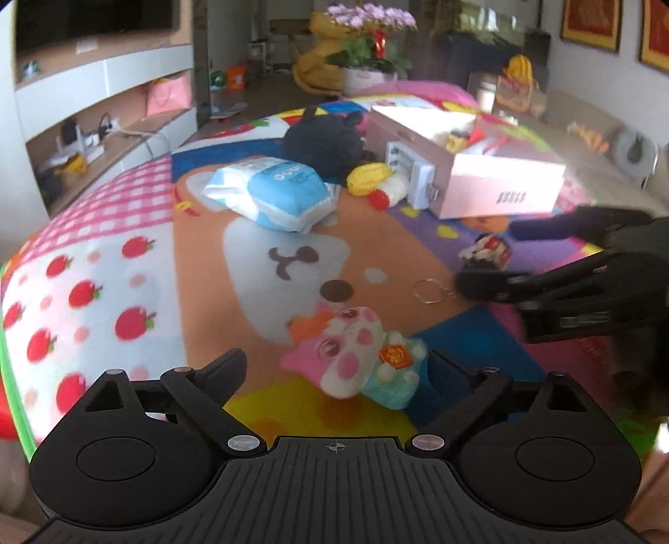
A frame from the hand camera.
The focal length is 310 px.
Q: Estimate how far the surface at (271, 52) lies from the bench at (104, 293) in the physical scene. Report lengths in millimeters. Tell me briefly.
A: 5894 mm or so.
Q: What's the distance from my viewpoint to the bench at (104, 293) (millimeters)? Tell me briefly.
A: Depth: 194 mm.
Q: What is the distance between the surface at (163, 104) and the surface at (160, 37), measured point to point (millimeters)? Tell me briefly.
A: They're about 515 mm apart.
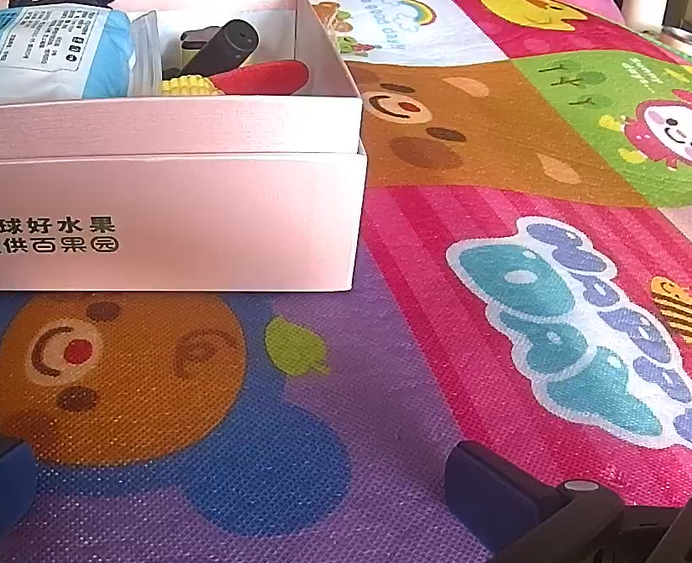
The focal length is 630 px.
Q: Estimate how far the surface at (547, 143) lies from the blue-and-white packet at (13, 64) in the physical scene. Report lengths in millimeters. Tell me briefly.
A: 308 mm or so.
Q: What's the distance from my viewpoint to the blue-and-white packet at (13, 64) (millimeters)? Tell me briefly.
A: Depth: 182 mm.
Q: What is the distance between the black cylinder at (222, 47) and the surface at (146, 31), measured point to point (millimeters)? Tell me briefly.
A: They're about 32 mm apart.
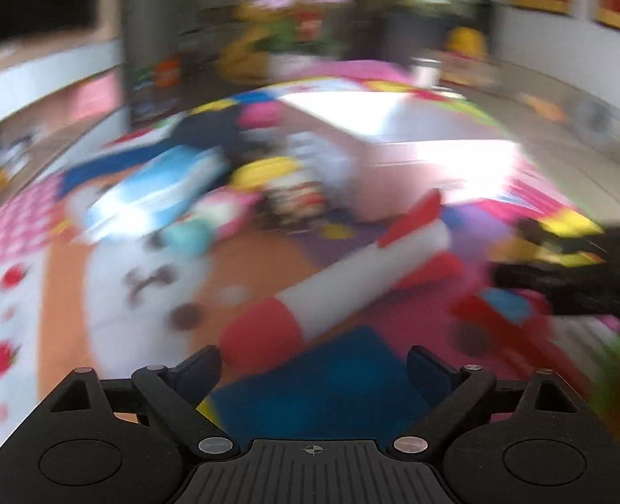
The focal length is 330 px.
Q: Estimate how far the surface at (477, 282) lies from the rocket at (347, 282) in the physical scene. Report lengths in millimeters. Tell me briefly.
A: 109 mm or so.
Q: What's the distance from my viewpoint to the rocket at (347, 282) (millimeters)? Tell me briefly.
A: Depth: 177 mm.
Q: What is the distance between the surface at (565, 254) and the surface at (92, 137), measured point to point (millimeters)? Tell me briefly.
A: They're about 2095 mm apart.
